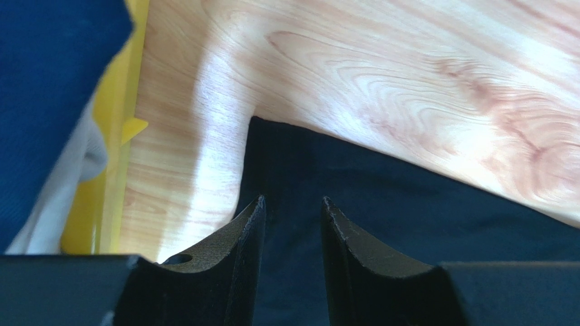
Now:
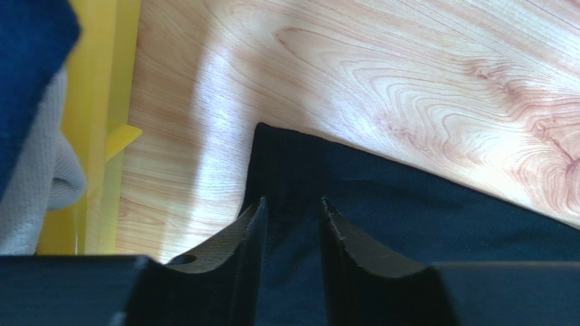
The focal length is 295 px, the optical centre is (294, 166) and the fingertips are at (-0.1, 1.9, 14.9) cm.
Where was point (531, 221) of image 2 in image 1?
[503, 207]
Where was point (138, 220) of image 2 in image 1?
[141, 209]
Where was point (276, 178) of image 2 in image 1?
[269, 167]
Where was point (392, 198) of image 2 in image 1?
[376, 186]
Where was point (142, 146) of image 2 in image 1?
[146, 139]
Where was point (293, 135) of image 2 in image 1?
[284, 127]
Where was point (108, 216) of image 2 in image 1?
[114, 205]
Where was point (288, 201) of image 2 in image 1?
[280, 189]
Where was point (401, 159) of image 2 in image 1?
[382, 149]
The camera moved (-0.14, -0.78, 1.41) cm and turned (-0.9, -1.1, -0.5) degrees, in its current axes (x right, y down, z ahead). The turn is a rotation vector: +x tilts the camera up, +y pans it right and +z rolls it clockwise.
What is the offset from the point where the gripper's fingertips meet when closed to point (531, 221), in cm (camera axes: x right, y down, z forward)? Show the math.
Same point in image 1: (503, 207)
Lens distortion: small
Without the rotation = (503, 207) rotated by (0.9, 1.1, 0.5) degrees = (511, 205)
Disparity in x = 511 − 531 = -20 px
Pixels from centre = 511 − 294 = 217 px
Depth = (focal length × move right − pixels from centre × move ahead) ÷ disparity = (295 × (-0.14) − 217 × 1.41) ÷ (-20) = (-41.3 − 305.97) ÷ (-20) = -347.27 ÷ (-20) = 17.4 cm
Right of the camera ≈ 14.2 cm
Down from the camera ≈ 3.3 cm
From the fingertips = (right, down, depth) − fingertips = (14.2, 3.3, 17.4) − (-0.1, 1.9, 14.9) = (14.3, 1.4, 2.5) cm
Between the fingers? no
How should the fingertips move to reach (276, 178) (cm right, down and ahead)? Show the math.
Same point in image 1: (269, 167)
Lens distortion: small
Without the rotation = (269, 167) rotated by (0.9, 1.1, 0.5) degrees = (275, 162)
Disparity in y = 162 − 178 = -16 px
Pixels from centre = 162 − 166 = -4 px
Depth = (focal length × move down − pixels from centre × move ahead) ÷ disparity = (295 × (-0.78) − (-4) × 1.41) ÷ (-16) = (-230.1 − (-5.64)) ÷ (-16) = -224.46 ÷ (-16) = 14.0 cm
Right of the camera = (x − centre x) × depth ÷ focal length = (276 − 294) × 14.0 ÷ 295 = -0.9 cm
Down from the camera = (y − centre y) × depth ÷ focal length = (178 − 166) × 14.0 ÷ 295 = 0.6 cm
From the fingertips = (right, down, depth) − fingertips = (-0.9, 0.6, 14.0) − (-0.1, 1.9, 14.9) = (-0.8, -1.3, -0.9) cm
Between the fingers? maybe
